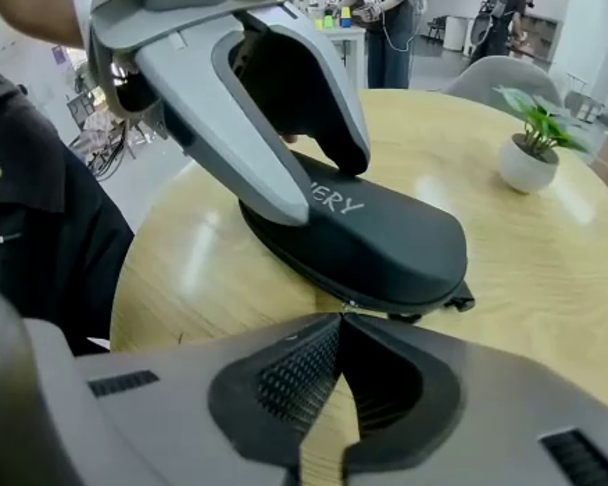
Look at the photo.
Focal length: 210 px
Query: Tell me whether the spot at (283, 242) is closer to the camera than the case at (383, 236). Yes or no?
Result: No
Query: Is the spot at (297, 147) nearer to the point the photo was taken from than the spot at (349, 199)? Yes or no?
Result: No
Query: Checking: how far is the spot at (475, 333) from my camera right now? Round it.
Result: 4 inches
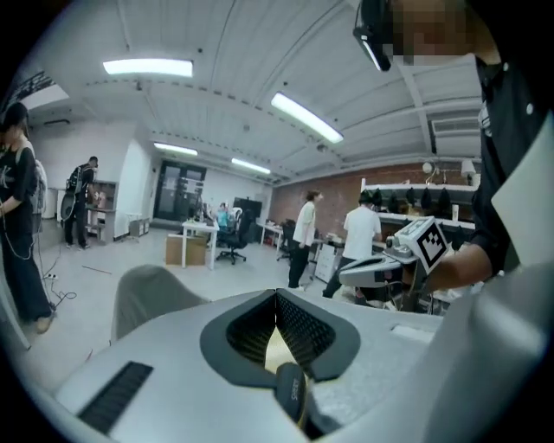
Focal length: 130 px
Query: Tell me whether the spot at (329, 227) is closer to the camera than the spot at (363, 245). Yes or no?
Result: No
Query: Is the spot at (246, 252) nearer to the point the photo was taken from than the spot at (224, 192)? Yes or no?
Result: Yes
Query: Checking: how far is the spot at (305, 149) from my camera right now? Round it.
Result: 116 inches
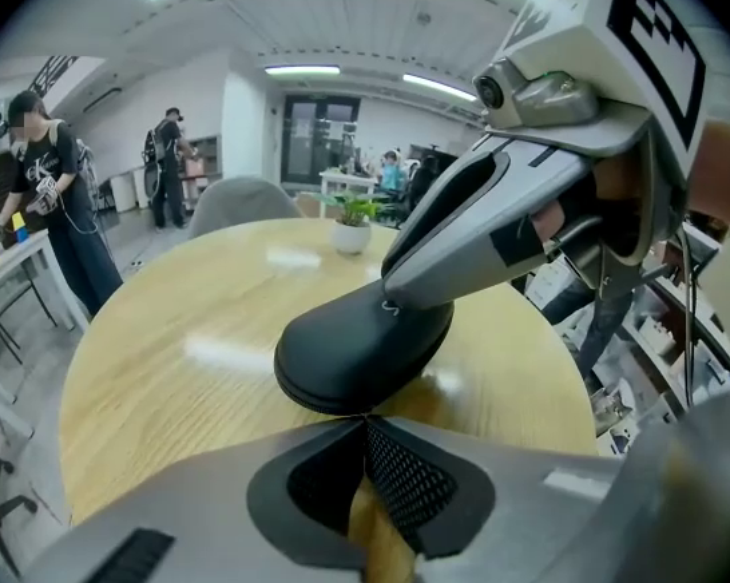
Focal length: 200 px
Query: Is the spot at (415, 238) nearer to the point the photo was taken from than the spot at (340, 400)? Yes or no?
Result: No
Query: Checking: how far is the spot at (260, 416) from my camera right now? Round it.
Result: 4 inches
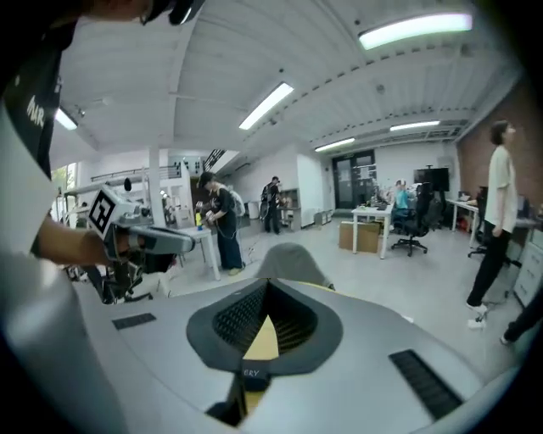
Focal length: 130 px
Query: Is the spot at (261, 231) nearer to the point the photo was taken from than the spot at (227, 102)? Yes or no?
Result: No
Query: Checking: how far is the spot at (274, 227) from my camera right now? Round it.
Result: 150 inches
